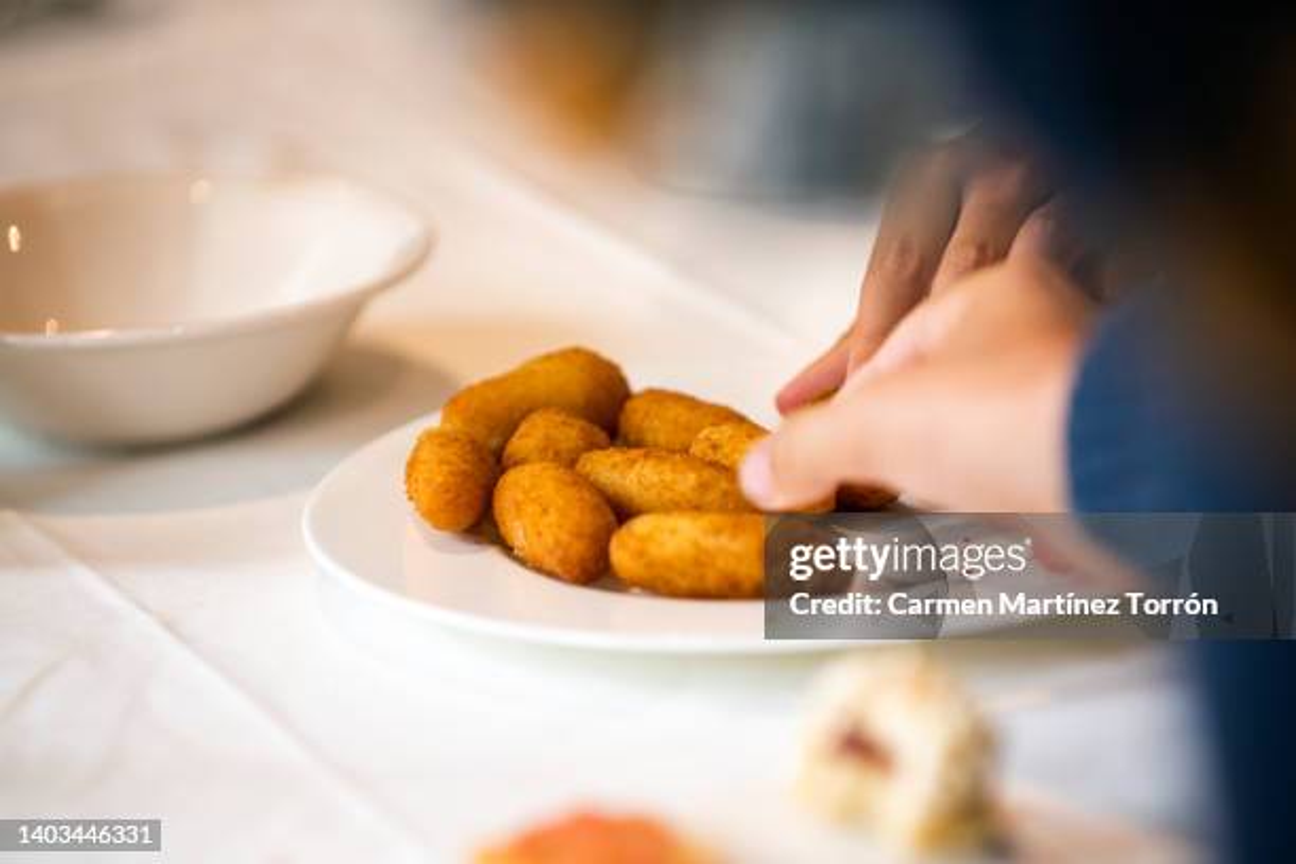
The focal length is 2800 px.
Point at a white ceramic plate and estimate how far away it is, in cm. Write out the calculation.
Location: (490, 577)
Opposite edges: (303, 517), (833, 644)
Apparent span = sqrt((833 - 303)^2 + (644 - 517)^2) = 545 px
Physical span: about 15.9 cm
Distance = focal length * physical span / apparent span = 2800 * 15.9 / 545 = 81.7 cm
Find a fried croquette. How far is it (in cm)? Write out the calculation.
Location: (536, 392)
Opposite edges: (441, 418), (623, 375)
Apparent span = sqrt((623 - 441)^2 + (418 - 375)^2) = 187 px
Physical span: about 6.2 cm
Distance = focal length * physical span / apparent span = 2800 * 6.2 / 187 = 92.8 cm
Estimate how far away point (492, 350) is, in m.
1.105
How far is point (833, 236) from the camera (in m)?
1.217
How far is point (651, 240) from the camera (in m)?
1.227
